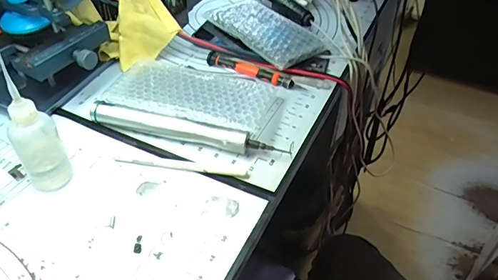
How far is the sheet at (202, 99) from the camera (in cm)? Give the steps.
Opposite edges: (120, 75), (276, 113)
Real size across the line of sight ≈ 18.0 cm
Size in the image = √((276 - 120)² + (113 - 75)²) = 161 px
Focal length ≈ 410 px
Distance from the camera = focal length · real size / size in the image = 410 · 18.0 / 161 = 45.8 cm
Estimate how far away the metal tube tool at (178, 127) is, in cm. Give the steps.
Opposite edges: (89, 109), (291, 153)
Real size across the line of sight ≈ 21.3 cm
Size in the image = √((291 - 89)² + (153 - 109)²) = 207 px
Distance from the camera = focal length · real size / size in the image = 410 · 21.3 / 207 = 42.2 cm
